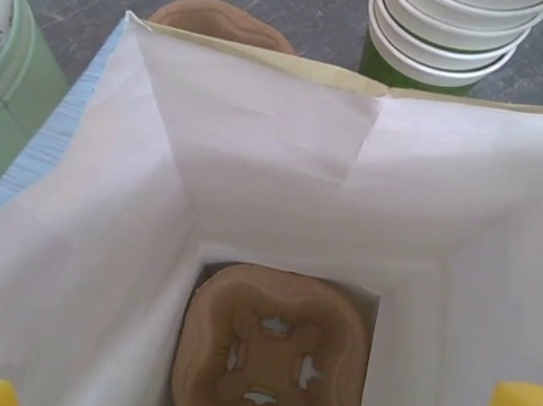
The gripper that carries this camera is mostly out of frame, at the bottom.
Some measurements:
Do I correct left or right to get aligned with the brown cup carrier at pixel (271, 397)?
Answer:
Right.
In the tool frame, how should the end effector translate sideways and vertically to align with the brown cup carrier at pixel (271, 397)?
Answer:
1.3 centimetres to the right, then 16.6 centimetres down.
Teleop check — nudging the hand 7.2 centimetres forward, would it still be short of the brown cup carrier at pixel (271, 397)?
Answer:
Yes.
